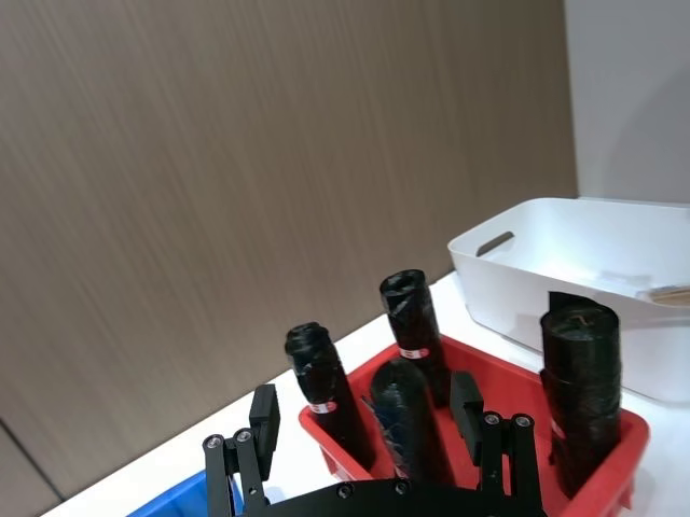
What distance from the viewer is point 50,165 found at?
0.428 meters

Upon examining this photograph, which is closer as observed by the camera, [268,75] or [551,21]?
[268,75]

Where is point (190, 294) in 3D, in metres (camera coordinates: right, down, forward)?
(-0.194, 0.051, 0.524)

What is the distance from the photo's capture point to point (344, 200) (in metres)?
0.609

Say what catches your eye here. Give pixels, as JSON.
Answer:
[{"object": "white box", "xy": [625, 336]}]

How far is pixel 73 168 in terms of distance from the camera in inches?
17.27

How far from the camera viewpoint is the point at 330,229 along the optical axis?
607mm

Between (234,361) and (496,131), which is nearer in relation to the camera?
(234,361)

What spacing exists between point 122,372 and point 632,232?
2.135 ft

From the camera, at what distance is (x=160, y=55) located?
45.9 cm

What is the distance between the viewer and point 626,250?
0.550 metres

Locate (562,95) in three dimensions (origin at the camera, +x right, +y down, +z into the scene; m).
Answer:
(0.408, -0.300, 0.799)

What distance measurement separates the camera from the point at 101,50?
43.1 cm

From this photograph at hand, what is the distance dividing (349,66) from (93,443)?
0.572 metres

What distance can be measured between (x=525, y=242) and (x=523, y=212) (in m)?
0.046

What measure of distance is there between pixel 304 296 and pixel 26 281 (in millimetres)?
323

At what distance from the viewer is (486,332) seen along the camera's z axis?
567 millimetres

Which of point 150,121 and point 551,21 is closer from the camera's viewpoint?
point 150,121
